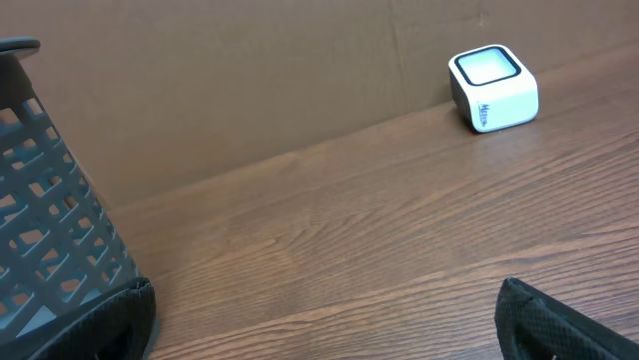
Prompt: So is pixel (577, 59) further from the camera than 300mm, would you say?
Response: Yes.

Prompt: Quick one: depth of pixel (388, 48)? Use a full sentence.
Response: Seen from the camera, pixel (388, 48) lies at a depth of 563mm.

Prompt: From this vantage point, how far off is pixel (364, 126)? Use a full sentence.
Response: Judging by eye, pixel (364, 126) is 630mm from the camera.

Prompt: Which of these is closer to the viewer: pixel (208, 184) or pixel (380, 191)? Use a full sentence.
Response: In the depth comparison of pixel (208, 184) and pixel (380, 191), the closer one is pixel (380, 191).

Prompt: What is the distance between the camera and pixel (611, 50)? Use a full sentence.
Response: The depth of pixel (611, 50) is 575mm.

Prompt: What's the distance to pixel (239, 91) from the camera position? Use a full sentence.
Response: The depth at pixel (239, 91) is 590mm.

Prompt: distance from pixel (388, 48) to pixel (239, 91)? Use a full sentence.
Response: From pixel (388, 48) to pixel (239, 91) it is 277mm.

